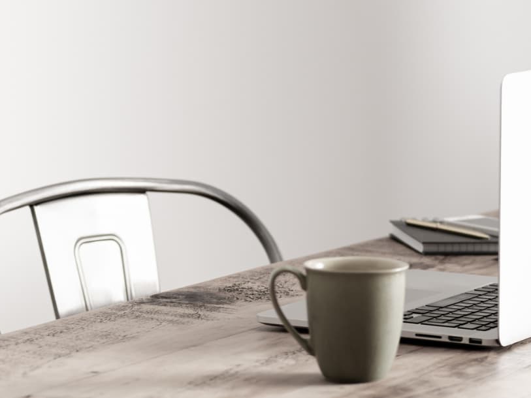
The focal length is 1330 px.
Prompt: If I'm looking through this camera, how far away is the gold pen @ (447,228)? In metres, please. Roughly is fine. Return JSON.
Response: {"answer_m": 1.8}

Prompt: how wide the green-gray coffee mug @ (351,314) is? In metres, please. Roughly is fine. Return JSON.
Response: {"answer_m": 0.1}

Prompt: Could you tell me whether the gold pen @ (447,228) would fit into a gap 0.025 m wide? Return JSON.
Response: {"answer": true}

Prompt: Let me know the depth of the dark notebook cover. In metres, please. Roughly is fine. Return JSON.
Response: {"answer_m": 1.7}

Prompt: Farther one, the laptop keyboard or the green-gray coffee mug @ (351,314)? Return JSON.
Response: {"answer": "laptop keyboard"}

